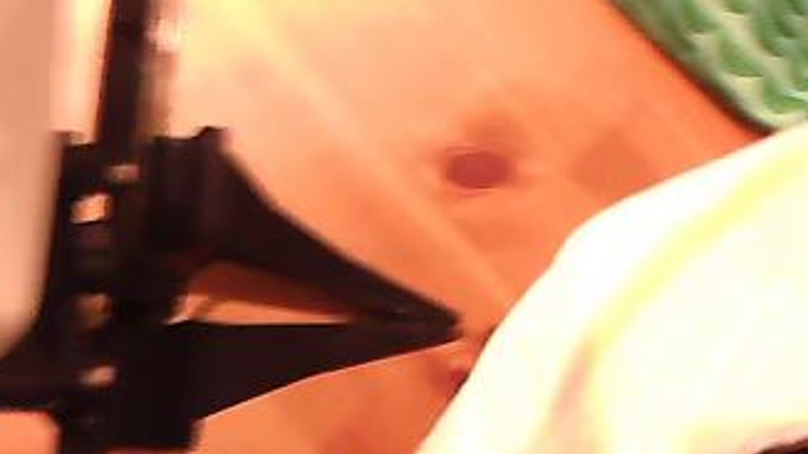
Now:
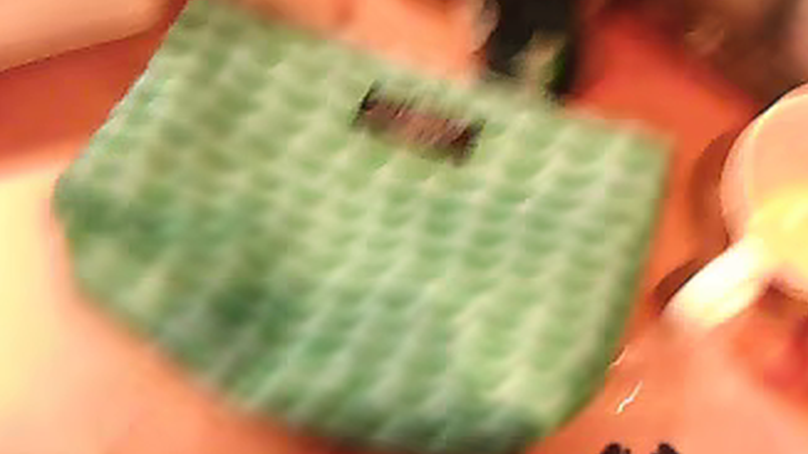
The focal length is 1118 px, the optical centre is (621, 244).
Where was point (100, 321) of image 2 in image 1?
[612, 2]
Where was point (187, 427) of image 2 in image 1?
[681, 129]
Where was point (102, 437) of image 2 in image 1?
[601, 118]
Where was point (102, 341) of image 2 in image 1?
[612, 23]
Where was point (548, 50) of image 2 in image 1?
out of view
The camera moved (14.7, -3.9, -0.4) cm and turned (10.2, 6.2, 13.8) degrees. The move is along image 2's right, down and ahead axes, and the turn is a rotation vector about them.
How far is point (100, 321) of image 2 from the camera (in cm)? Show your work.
Same point in image 1: (612, 2)
Lens distortion: small
Without the rotation = (612, 2) rotated by (-10.2, -6.2, -13.8) degrees = (460, 225)
Shift in x = 460 - 100 = 360 px
Pixels from centre = 460 - 621 = -161 px
Depth = (focal length · move right - pixels from centre · move ahead) / shift = (1118 · 14.7 - (-161) · (-0.4)) / 360 = (16434.6 - 64.4) / 360 = 16370.2 / 360 = 45.5 cm
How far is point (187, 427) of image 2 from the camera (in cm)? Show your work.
Same point in image 1: (681, 129)
Lens distortion: small
Without the rotation = (681, 129) rotated by (-10.2, -6.2, -13.8) degrees = (556, 330)
Shift in x = 556 - 187 = 369 px
Pixels from centre = 556 - 621 = -65 px
Depth = (focal length · move right - pixels from centre · move ahead) / shift = (1118 · 14.7 - (-65) · (-0.4)) / 369 = (16434.6 - 26) / 369 = 16408.6 / 369 = 44.5 cm
